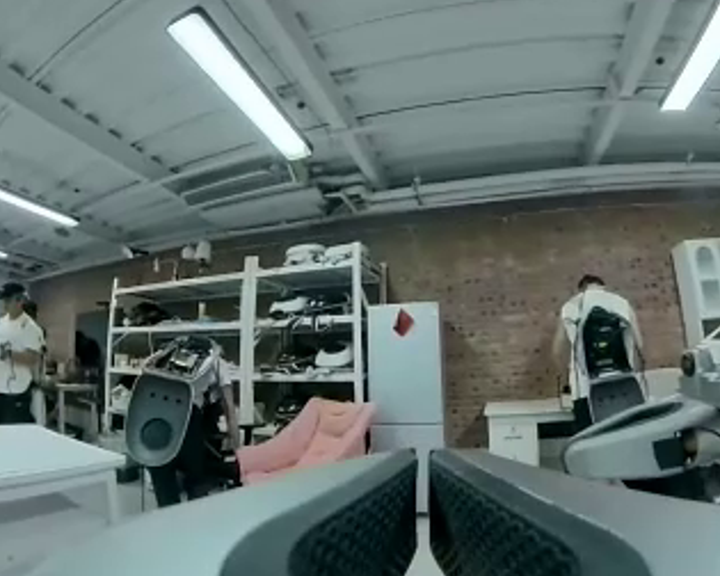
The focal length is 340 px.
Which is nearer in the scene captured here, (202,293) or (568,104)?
(568,104)

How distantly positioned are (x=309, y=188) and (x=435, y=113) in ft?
4.38

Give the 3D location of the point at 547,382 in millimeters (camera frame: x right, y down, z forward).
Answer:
(1608, 842, 2659)

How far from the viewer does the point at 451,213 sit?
328.7cm

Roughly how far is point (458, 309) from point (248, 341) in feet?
6.16

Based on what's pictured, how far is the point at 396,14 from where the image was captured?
170.1 cm

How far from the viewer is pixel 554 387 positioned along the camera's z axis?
2625 millimetres

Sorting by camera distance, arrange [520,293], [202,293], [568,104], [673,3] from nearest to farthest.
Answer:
1. [673,3]
2. [568,104]
3. [520,293]
4. [202,293]

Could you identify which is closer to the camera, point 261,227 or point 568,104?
point 568,104

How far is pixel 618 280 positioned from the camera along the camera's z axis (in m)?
2.60

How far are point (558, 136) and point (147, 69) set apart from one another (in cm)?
335.4

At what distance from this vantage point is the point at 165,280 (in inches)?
145.01

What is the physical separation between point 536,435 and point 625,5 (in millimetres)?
2879

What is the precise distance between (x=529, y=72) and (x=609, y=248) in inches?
69.90

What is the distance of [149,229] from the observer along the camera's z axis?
4.71 metres

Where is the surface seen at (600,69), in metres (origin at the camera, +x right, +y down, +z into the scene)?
(1.629, -1.576, 1.826)

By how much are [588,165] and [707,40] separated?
1.72 meters

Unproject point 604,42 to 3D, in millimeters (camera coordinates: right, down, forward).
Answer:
(1510, -1626, 1599)

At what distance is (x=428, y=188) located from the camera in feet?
9.65

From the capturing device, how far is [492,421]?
2294 millimetres

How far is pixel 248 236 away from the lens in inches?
160.65

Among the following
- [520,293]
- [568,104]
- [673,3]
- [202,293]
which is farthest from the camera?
[202,293]

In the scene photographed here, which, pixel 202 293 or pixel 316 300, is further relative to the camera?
pixel 202 293
